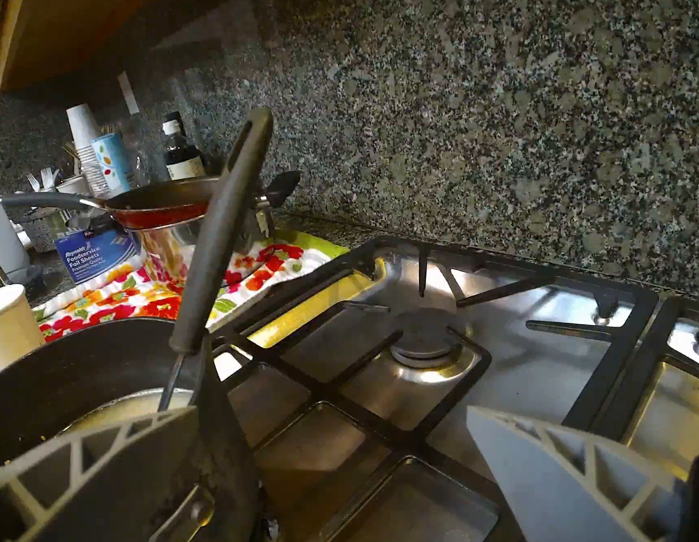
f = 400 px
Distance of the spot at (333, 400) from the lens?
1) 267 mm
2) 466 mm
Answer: 1
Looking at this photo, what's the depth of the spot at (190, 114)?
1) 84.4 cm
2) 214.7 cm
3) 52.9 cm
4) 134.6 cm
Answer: 1
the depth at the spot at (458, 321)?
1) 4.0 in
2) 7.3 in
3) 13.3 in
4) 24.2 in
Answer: 3
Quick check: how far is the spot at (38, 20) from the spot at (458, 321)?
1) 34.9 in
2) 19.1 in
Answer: 1
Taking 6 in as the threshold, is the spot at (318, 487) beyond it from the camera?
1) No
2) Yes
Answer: 2
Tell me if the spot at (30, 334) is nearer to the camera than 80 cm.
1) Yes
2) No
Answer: 1
